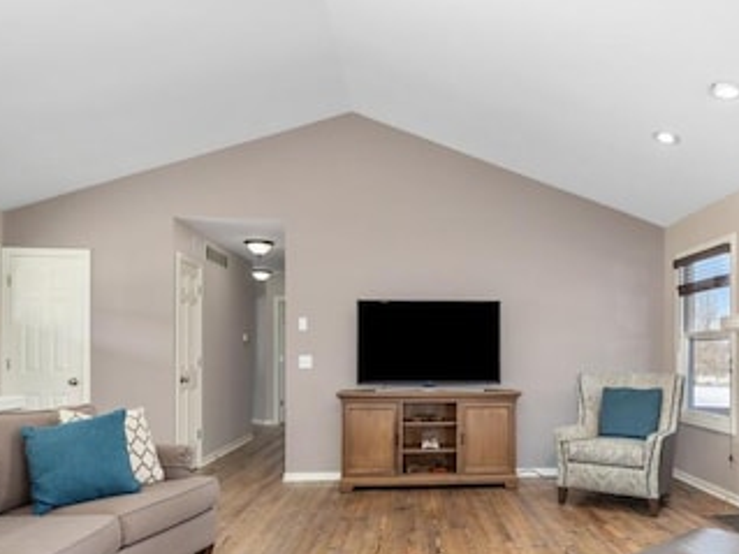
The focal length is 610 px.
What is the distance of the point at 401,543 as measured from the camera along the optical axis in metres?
3.43

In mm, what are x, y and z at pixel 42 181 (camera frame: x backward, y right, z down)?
(-5522, -2546, -703)

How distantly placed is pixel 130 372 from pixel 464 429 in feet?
9.70

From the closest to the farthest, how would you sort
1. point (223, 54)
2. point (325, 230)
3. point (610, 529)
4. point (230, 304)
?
point (610, 529) < point (223, 54) < point (325, 230) < point (230, 304)

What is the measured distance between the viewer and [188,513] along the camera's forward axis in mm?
2955

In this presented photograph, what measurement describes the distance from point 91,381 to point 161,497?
3.11 m

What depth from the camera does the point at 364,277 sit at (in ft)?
18.0

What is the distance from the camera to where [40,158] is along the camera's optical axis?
5129mm

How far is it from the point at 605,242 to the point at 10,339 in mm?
5238

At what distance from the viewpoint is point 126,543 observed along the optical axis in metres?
2.59

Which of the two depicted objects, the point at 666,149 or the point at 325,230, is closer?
the point at 666,149

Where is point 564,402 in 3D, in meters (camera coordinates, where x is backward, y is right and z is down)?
(-5.21, 1.78, 1.14)

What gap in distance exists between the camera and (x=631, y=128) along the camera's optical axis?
3.93 m

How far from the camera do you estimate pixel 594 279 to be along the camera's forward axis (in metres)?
5.34

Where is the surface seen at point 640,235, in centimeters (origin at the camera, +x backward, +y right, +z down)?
(-538, 252, -38)

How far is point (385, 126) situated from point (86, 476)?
384 cm

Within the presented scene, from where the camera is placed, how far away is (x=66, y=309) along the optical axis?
5.70 m

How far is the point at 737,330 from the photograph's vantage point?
3715 millimetres

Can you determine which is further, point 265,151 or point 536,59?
point 265,151

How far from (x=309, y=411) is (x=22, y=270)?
106 inches

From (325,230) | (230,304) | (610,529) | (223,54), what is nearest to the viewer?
(610,529)

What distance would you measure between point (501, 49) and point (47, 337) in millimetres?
4442

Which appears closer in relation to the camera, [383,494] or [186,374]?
[383,494]
